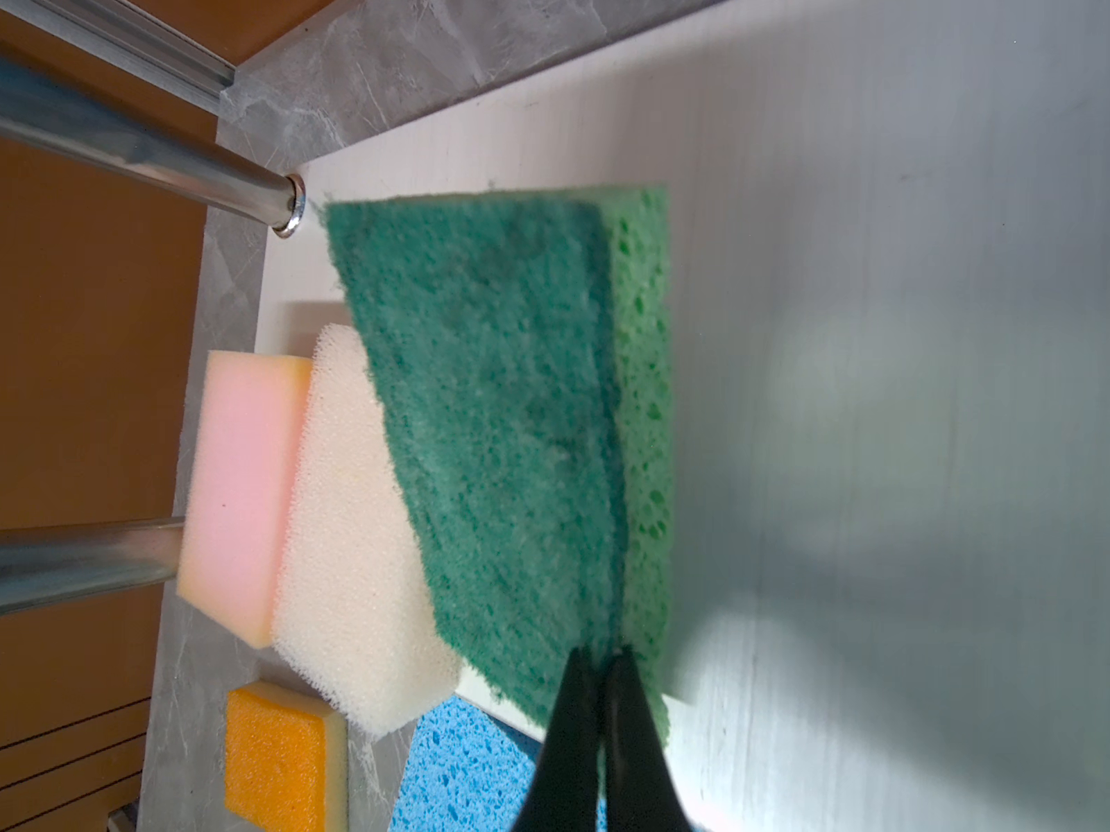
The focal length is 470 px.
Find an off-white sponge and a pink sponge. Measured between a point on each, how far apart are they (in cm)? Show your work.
Off-white sponge: pixel (356, 631), depth ≈ 14.6 cm
Pink sponge: pixel (254, 400), depth ≈ 18.3 cm
Difference in the image plane ≈ 9.0 cm
Depth difference = 18.3 − 14.6 = 3.7 cm
Distance = √(difference in the image plane² + depth difference²) = √(9.0² + 3.7²) = 9.7 cm
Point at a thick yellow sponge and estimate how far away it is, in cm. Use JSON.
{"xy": [286, 749], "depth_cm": 28.6}
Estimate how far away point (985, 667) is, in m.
0.089
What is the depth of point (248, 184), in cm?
21.9
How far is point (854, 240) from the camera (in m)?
0.105
